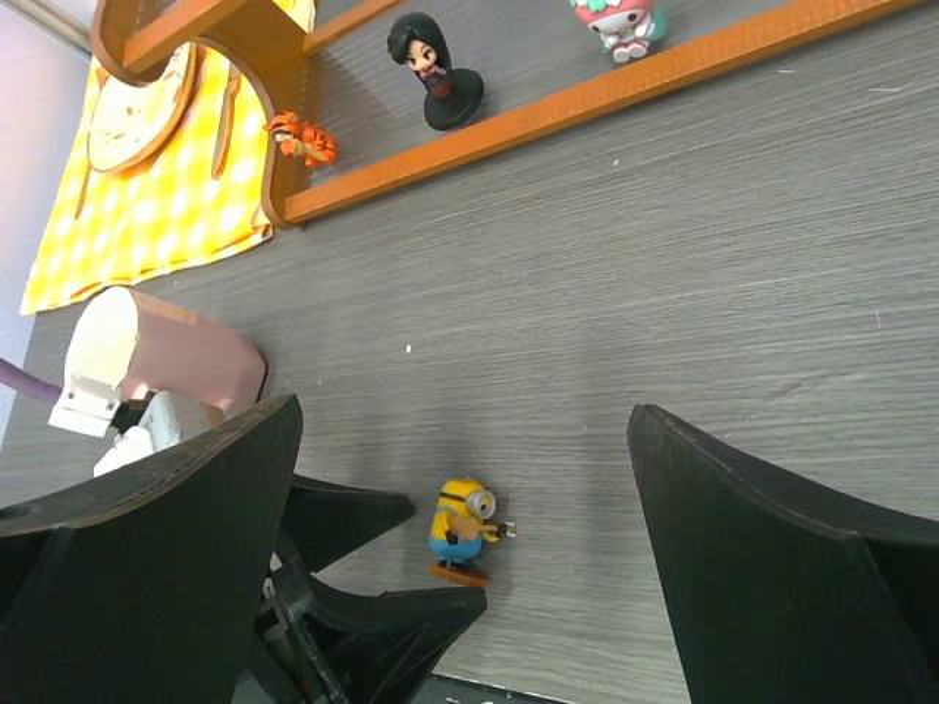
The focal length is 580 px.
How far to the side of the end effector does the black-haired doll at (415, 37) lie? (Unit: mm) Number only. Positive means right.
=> -33
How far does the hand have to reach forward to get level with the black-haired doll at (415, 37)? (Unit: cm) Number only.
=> 29.0
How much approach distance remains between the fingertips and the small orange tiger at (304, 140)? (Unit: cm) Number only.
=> 30.5
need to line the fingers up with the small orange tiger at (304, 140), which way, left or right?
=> left
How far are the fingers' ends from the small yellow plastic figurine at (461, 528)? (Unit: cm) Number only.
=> 16.9
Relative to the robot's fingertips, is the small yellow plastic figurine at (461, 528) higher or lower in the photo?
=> lower
